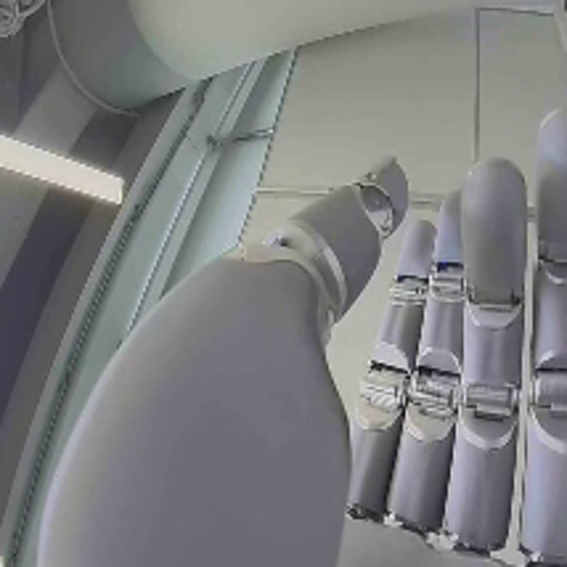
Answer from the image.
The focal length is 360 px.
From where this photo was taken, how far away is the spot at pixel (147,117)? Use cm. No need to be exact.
205
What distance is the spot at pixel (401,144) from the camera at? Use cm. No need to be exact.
144
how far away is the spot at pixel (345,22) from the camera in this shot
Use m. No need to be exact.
1.24
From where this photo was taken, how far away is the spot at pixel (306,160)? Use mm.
1687
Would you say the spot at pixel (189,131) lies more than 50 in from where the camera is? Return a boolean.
True
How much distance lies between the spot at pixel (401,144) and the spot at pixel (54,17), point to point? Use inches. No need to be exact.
73
